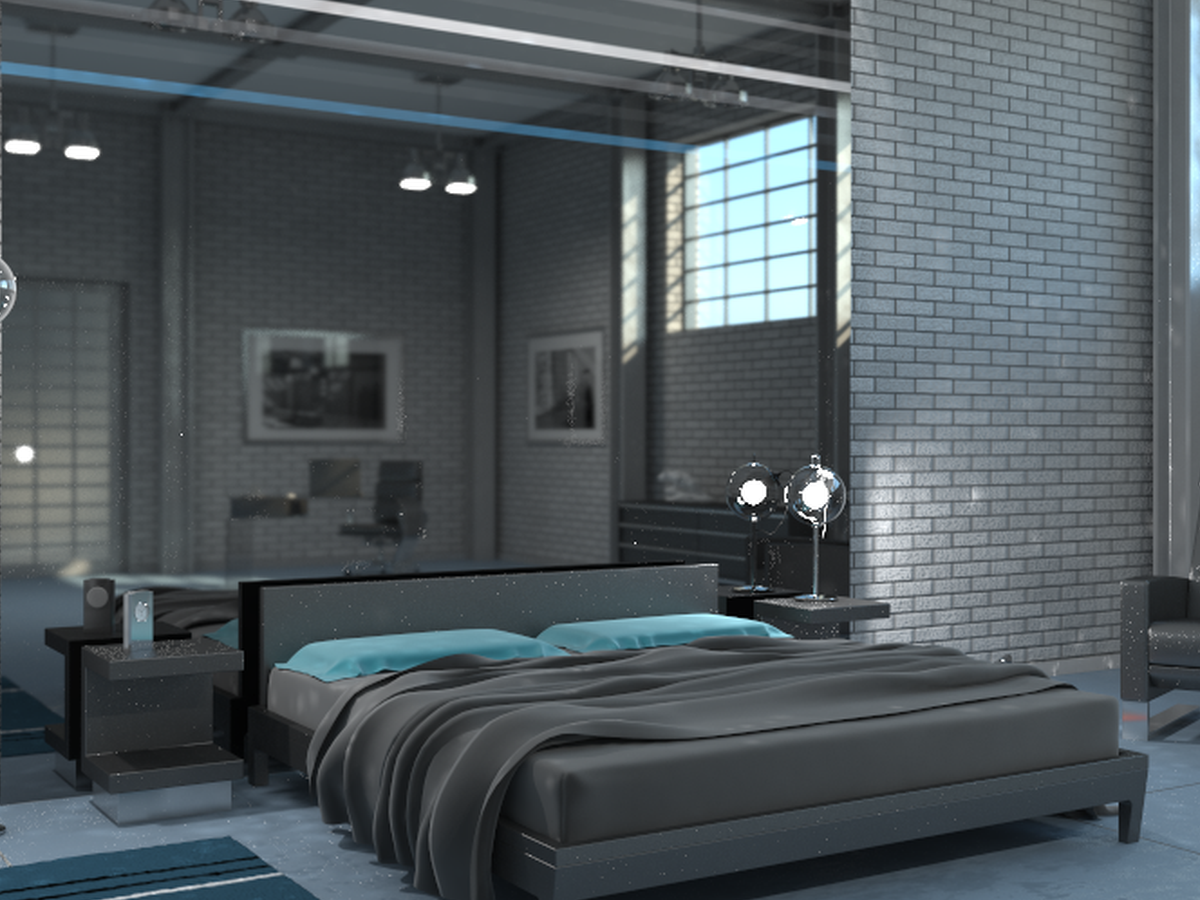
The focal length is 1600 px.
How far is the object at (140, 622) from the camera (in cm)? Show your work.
Edge pixels: (138, 590), (138, 656)
True span ≈ 21.0 cm
Span in the image = 656 - 590 = 66 px
Distance from the camera = focal length × true span / span in the image = 1600 × 21.0 / 66 = 509.1 cm
